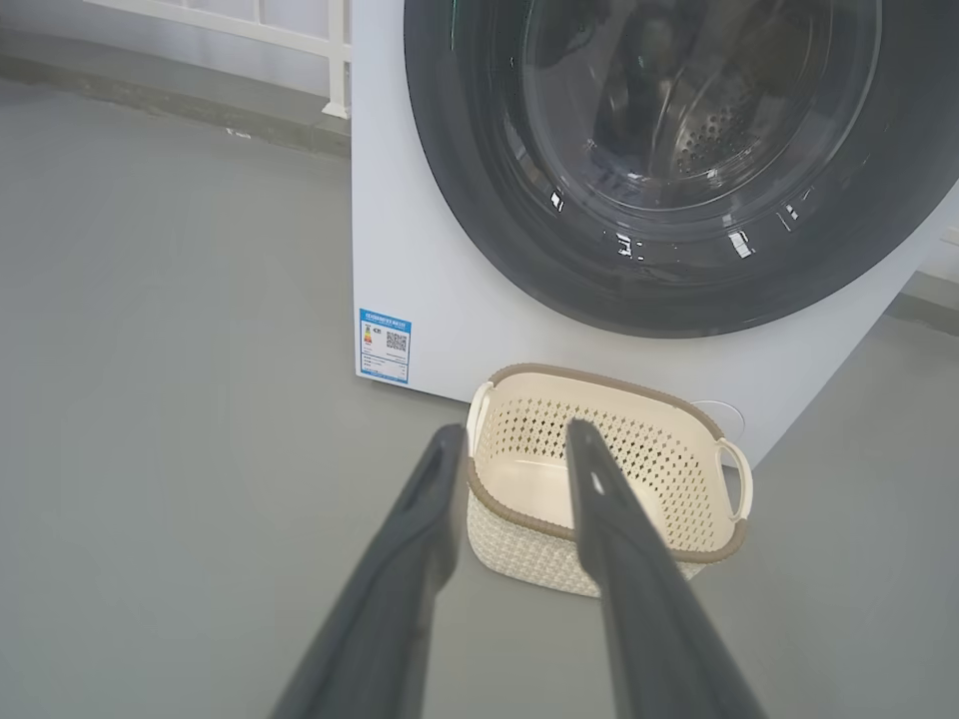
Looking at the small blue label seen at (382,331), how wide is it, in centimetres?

6.5 centimetres.

